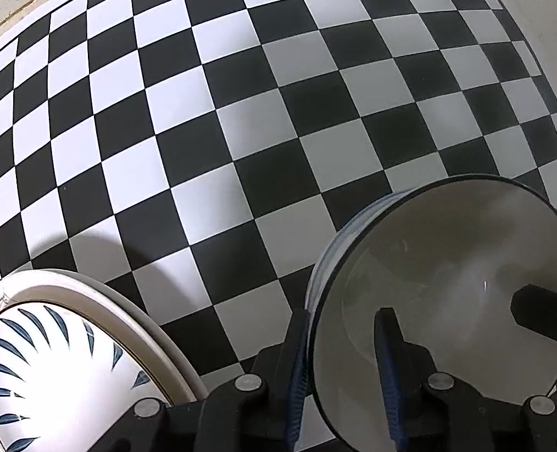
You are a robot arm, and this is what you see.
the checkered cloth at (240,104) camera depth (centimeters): 20.1
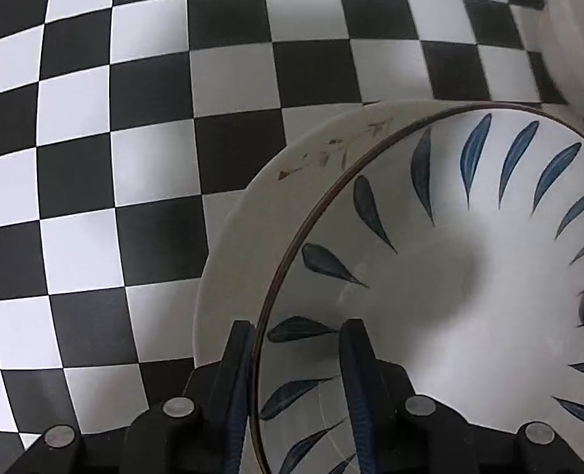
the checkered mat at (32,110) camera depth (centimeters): 16.6
